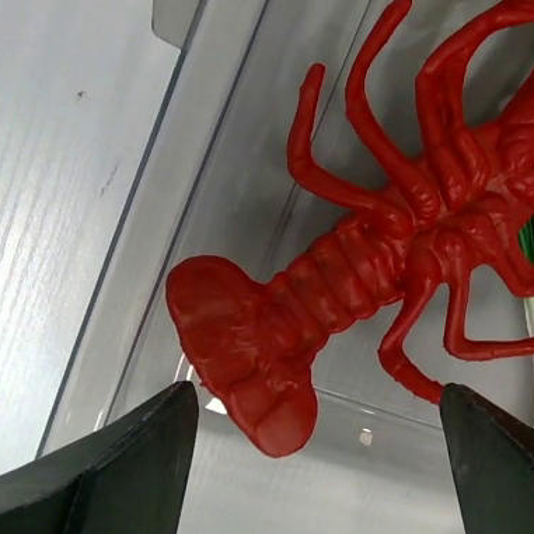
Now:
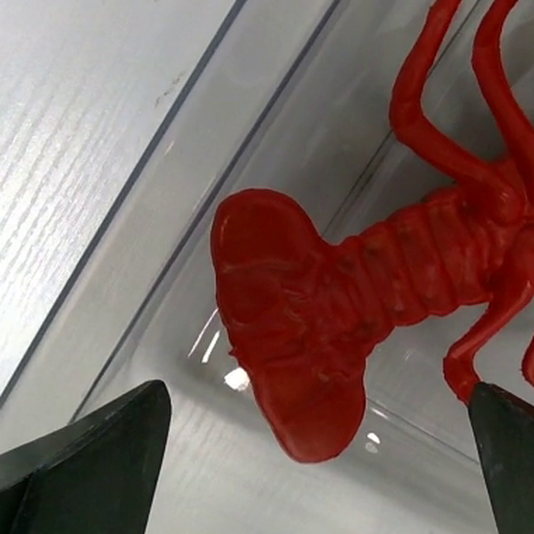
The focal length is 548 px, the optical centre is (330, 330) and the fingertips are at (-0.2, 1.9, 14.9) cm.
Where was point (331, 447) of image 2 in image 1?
[296, 441]
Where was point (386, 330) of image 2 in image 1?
[323, 339]
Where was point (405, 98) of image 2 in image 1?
[297, 158]
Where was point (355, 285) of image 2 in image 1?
[289, 310]
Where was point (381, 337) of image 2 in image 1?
[320, 346]
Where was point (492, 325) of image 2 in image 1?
[409, 317]
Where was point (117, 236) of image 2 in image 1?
[103, 306]
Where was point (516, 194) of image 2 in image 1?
[402, 212]
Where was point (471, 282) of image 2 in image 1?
[385, 286]
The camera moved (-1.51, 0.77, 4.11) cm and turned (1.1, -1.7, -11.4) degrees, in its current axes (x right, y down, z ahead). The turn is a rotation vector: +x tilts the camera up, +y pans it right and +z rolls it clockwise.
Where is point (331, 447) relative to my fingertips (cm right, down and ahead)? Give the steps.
Match in image 1: (296, 441)
Lens distortion: small
Corrected for the turn = (296, 441) rotated by (-1.1, 1.7, 11.4) degrees = (290, 444)
Parallax in x = 290 − 331 = -41 px
Pixels from centre = 290 − 330 = -40 px
Depth = (focal length × move right − pixels from centre × move ahead) ÷ parallax = (548 × (-1.51) − (-40) × 4.11) ÷ (-41) = (-827.48 − (-164.4)) ÷ (-41) = -663.08 ÷ (-41) = 16.2 cm
Right of the camera = (x − centre x) × depth ÷ focal length = (331 − 330) × 16.2 ÷ 548 = 0.0 cm
Down from the camera = (y − centre y) × depth ÷ focal length = (447 − 330) × 16.2 ÷ 548 = 3.5 cm
Offset = (right, down, depth) − fingertips = (0.0, 3.5, 16.2) − (-0.2, 1.9, 14.9) = (0.2, 1.6, 1.3) cm
Between the fingers? no
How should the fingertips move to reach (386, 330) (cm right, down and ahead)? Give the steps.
Match in image 1: (323, 339)
Lens distortion: small
Corrected for the turn = (323, 339) rotated by (-1.1, 1.7, 11.4) degrees = (336, 350)
Parallax in x = 336 − 386 = -50 px
Pixels from centre = 336 − 330 = 6 px
Depth = (focal length × move right − pixels from centre × move ahead) ÷ parallax = (548 × (-1.51) − 6 × 4.11) ÷ (-50) = (-827.48 − 24.66) ÷ (-50) = -852.14 ÷ (-50) = 17.0 cm
Right of the camera = (x − centre x) × depth ÷ focal length = (386 − 330) × 17.0 ÷ 548 = 1.7 cm
Down from the camera = (y − centre y) × depth ÷ focal length = (330 − 330) × 17.0 ÷ 548 = 0.0 cm
Offset = (right, down, depth) − fingertips = (1.7, 0.0, 17.0) − (-0.2, 1.9, 14.9) = (1.9, -1.9, 2.1) cm
Between the fingers? no
